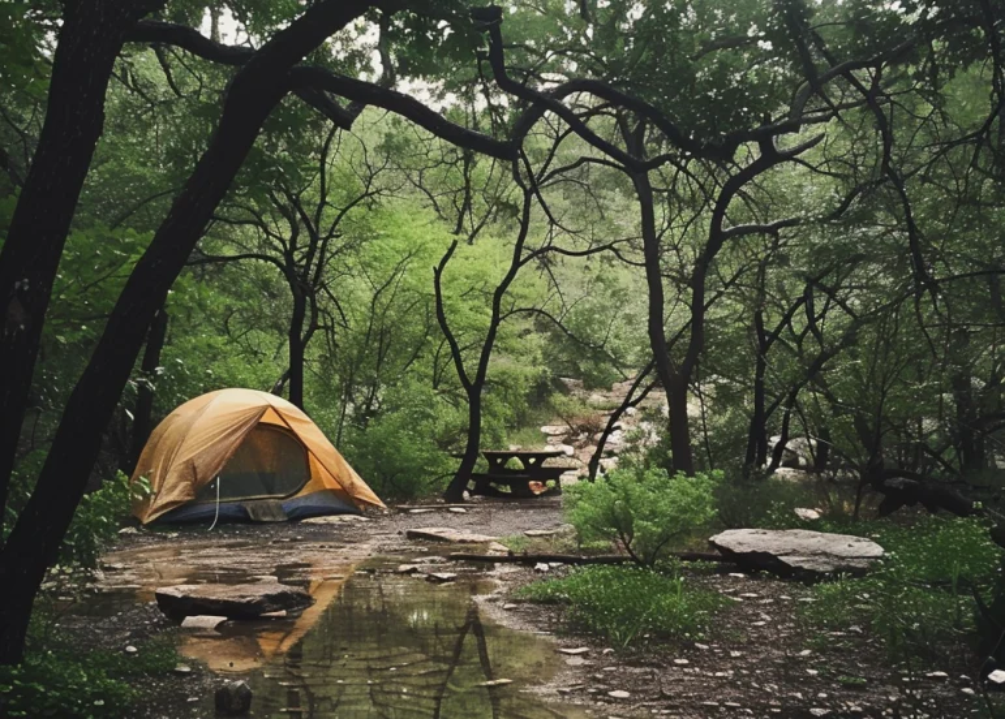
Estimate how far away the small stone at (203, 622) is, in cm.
732.0
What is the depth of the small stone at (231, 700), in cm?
505.5
